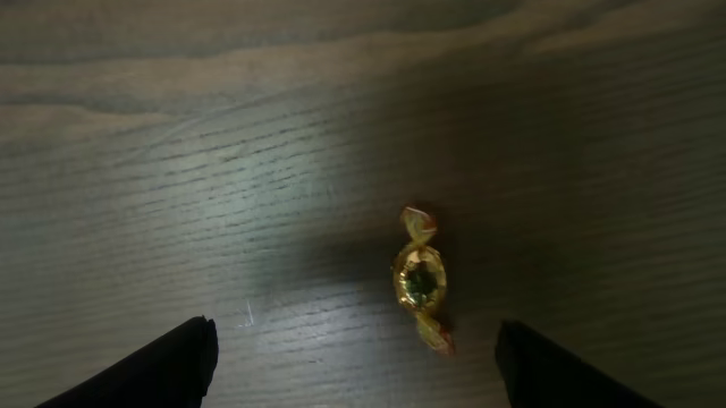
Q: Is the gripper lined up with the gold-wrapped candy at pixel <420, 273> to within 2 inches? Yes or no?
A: yes
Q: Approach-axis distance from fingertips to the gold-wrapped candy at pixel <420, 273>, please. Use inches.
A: 1.5 inches
